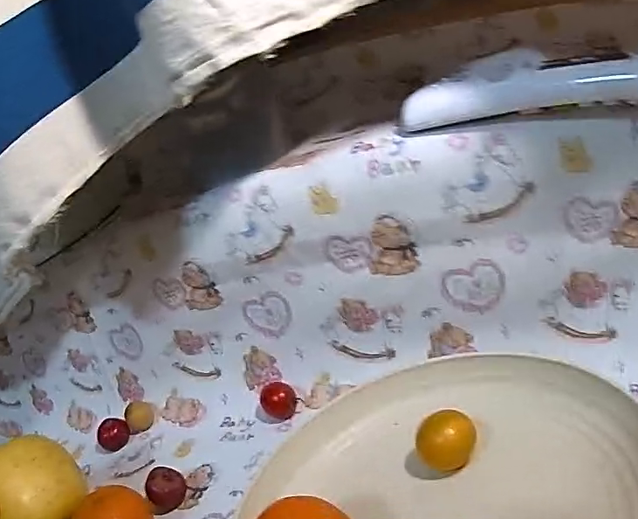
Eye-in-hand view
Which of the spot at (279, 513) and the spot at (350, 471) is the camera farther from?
the spot at (350, 471)
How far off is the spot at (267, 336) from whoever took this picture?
0.355 m
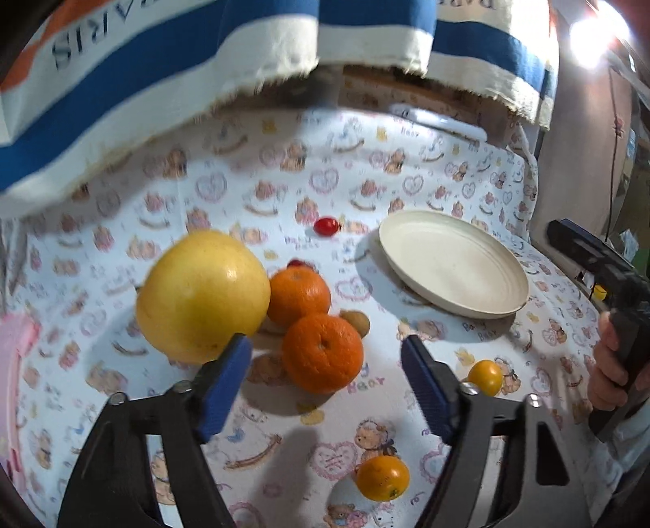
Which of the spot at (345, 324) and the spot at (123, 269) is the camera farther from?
the spot at (123, 269)
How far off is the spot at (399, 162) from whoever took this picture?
0.297 m
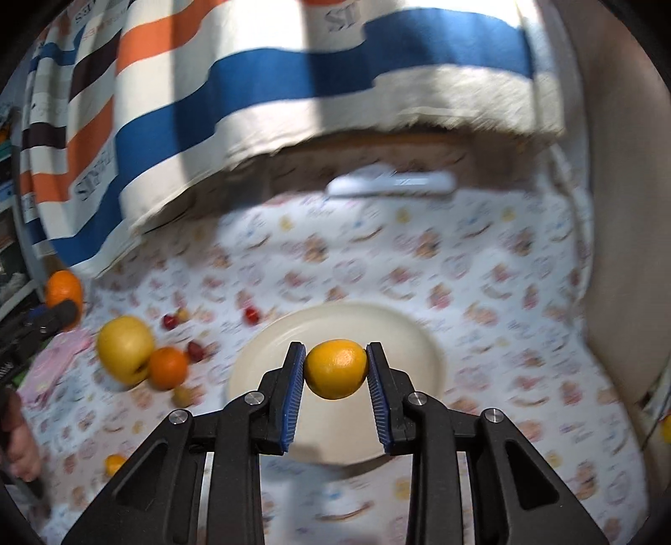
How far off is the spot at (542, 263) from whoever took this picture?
0.259 m
